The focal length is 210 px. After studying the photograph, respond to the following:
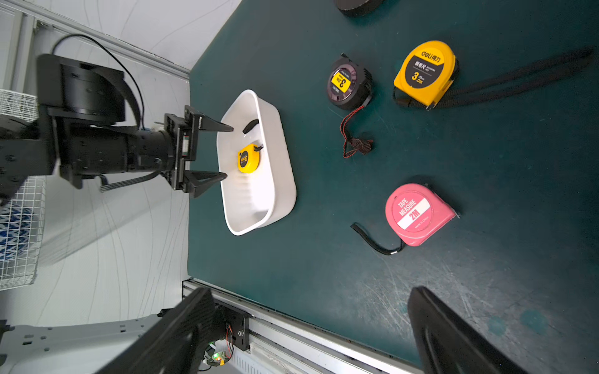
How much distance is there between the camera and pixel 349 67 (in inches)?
11.12

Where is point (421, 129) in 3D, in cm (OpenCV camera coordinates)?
(14.1, -6.0, 25.4)

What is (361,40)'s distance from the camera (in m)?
0.317

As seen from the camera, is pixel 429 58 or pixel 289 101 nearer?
pixel 429 58

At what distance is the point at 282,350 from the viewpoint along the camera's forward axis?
38.2 centimetres

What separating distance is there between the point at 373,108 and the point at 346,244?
0.187 meters

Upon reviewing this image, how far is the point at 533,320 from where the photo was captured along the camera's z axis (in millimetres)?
183

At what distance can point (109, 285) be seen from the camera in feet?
1.948

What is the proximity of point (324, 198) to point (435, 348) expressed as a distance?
0.266 metres

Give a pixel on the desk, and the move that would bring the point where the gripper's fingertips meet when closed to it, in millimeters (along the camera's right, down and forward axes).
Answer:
(324, 275), offset (32, 85, 236)

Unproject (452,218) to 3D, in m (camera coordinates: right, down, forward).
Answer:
(0.159, 0.036, 0.226)

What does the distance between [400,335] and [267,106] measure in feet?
1.260

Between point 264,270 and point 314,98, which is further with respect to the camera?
point 264,270

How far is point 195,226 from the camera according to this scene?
0.670 metres

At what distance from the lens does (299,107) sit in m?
0.392

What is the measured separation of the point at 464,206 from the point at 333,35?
1.018ft

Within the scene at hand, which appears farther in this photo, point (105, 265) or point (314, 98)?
point (105, 265)

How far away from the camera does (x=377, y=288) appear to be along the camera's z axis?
0.275 meters
